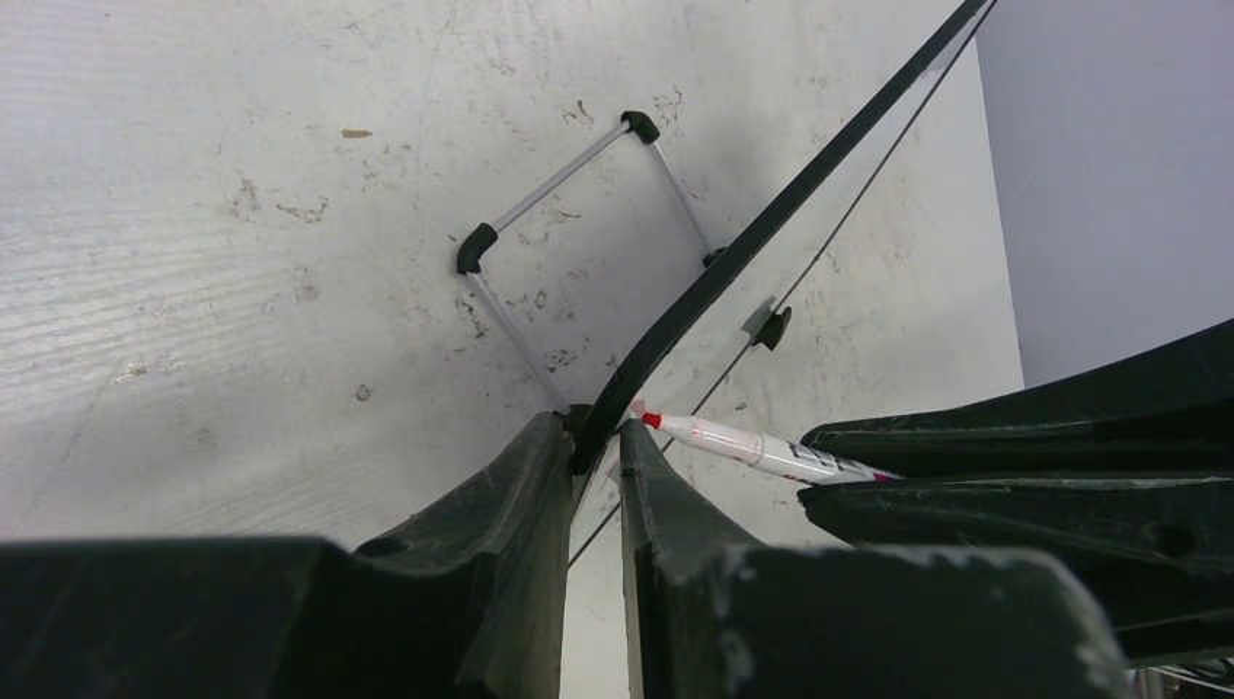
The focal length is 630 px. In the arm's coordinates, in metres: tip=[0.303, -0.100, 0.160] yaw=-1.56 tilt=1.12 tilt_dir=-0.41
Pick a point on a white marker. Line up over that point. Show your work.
White marker: at (786, 459)
Where the gripper would land: (373, 417)
Gap right in the picture ≈ 0.053 m
Gap up in the picture ≈ -0.009 m
Picture right, in the arm's axes = (cos(yaw), sin(yaw)) = (cos(-1.56), sin(-1.56)) = (0.011, -1.000)
Picture up, in the arm's axes = (-sin(yaw), cos(yaw)) = (1.000, 0.011)
Move = gap right * picture right + gap up * picture up = 0.053 * (0.011, -1.000) + (-0.009) * (1.000, 0.011) = (-0.008, -0.053) m
Target = tip + move = (0.303, -0.100) + (-0.008, -0.053) = (0.295, -0.153) m
Distance to move = sqrt((-0.008)^2 + (-0.053)^2) = 0.054 m
Lined up already (within 0.02 m)? 0.054 >= 0.02, so no
